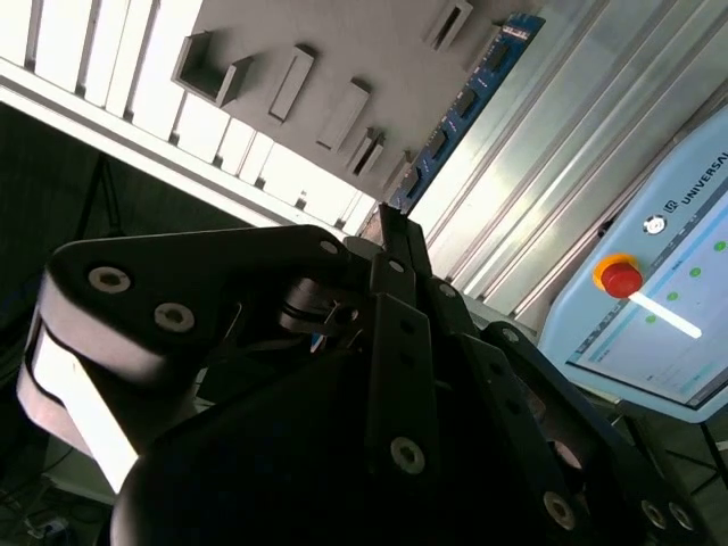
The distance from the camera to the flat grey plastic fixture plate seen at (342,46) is 329mm.
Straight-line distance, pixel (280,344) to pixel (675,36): 374mm.
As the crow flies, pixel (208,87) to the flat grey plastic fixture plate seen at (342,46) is 103mm.
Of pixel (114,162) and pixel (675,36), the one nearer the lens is pixel (675,36).
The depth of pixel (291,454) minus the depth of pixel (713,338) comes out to -360mm.
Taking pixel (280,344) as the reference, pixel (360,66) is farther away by 229mm.
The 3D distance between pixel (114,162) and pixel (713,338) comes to 1323mm.
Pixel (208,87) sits 326mm from the camera.
